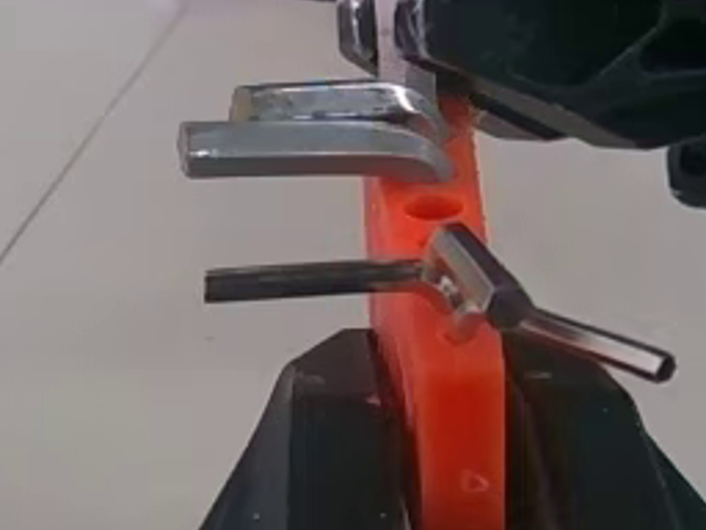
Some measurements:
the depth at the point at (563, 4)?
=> It's about 4.3 inches away.
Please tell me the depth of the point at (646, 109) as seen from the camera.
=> Its depth is about 4.7 inches.
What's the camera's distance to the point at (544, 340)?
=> Depth: 3.5 inches.
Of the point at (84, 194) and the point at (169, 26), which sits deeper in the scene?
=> The point at (169, 26), I'd say.
